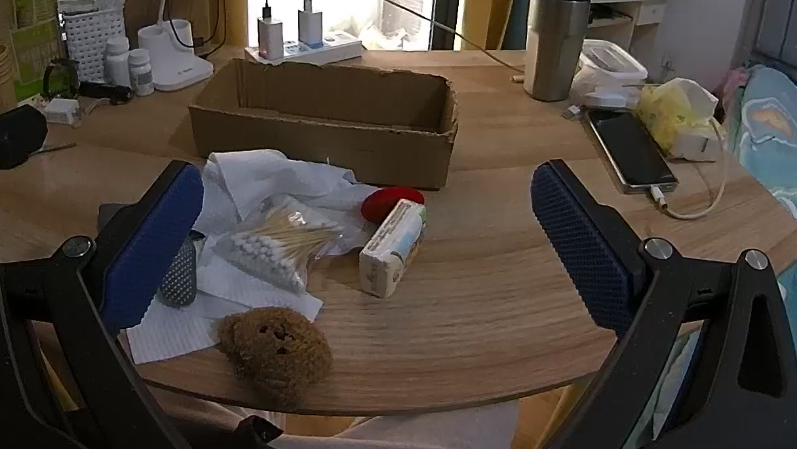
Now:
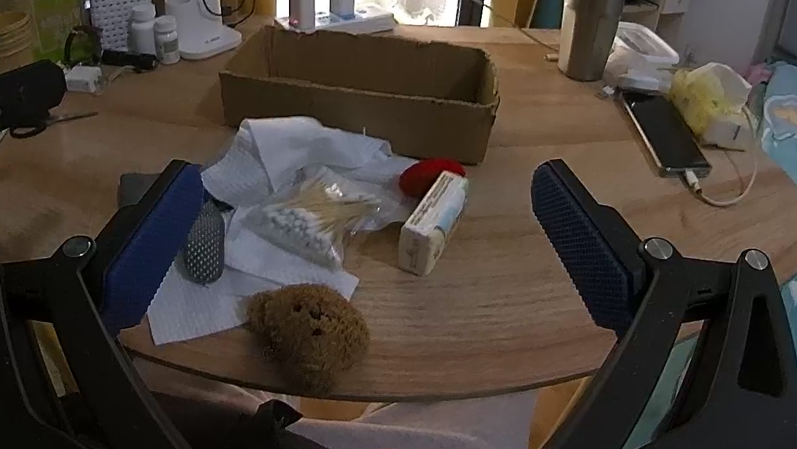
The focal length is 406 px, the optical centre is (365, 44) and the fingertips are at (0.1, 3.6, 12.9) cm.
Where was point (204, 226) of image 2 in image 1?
[179, 252]
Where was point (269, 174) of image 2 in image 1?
[236, 204]
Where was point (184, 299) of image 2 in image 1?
[161, 321]
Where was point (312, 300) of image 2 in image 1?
[276, 322]
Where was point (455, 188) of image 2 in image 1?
[413, 214]
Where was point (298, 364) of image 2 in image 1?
[265, 380]
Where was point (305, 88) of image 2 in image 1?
[270, 121]
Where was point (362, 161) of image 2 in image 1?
[326, 189]
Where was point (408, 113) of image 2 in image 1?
[369, 143]
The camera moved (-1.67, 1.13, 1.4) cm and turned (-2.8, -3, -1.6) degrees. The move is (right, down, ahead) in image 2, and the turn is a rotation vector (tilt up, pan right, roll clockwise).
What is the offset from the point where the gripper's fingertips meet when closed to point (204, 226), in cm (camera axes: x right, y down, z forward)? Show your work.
In image 1: (179, 252)
Lens distortion: too large to triangulate
Depth by eye ≈ 23.8 cm
Right of the camera ≈ -10.8 cm
Down from the camera ≈ 12.2 cm
Offset = (right, down, depth) - fingertips = (-10.8, 12.2, 23.8) - (0.1, 3.6, 12.9) = (-10.9, 8.6, 10.9) cm
Would closing now pinch that exact spot? no
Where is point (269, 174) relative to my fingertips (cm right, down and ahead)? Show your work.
In image 1: (236, 204)
Lens distortion: too large to triangulate
Depth by eye ≈ 28.5 cm
Right of the camera ≈ -7.1 cm
Down from the camera ≈ 9.7 cm
Offset = (right, down, depth) - fingertips = (-7.1, 9.7, 28.5) - (0.1, 3.6, 12.9) = (-7.2, 6.1, 15.6) cm
Would closing now pinch that exact spot? no
